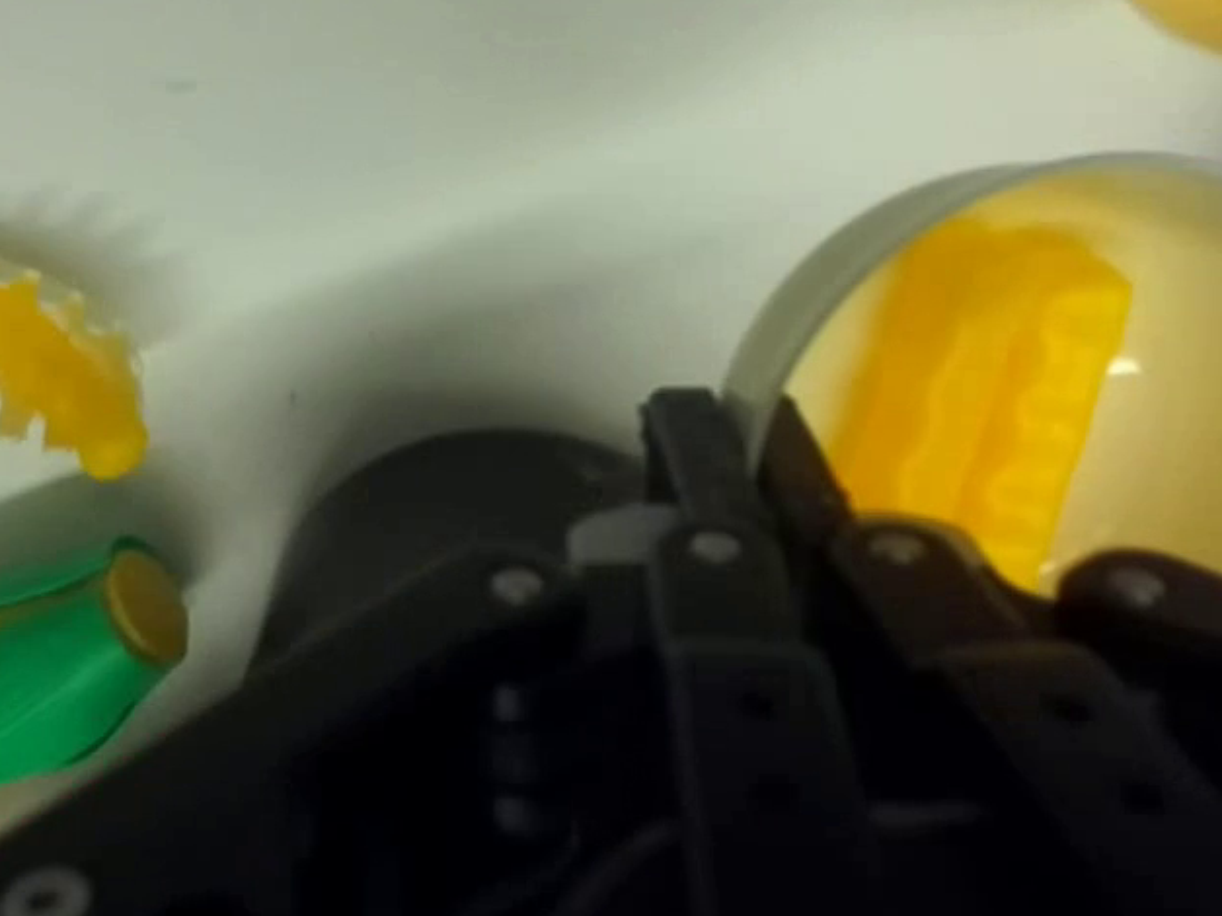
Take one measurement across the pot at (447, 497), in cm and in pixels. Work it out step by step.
Real span: about 7.7 cm
Edges: (276, 576), (616, 450)
Span in the image = sqrt((616 - 276)^2 + (576 - 450)^2) = 363 px
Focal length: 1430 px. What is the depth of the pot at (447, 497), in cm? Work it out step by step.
Distance from the camera = focal length * real span / span in the image = 1430 * 7.7 / 363 = 30.3 cm
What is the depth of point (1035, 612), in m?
0.124
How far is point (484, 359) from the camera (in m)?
0.316
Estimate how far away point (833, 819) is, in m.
0.087
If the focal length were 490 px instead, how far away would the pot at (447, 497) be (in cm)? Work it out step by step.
Distance from the camera = focal length * real span / span in the image = 490 * 7.7 / 363 = 10.4 cm
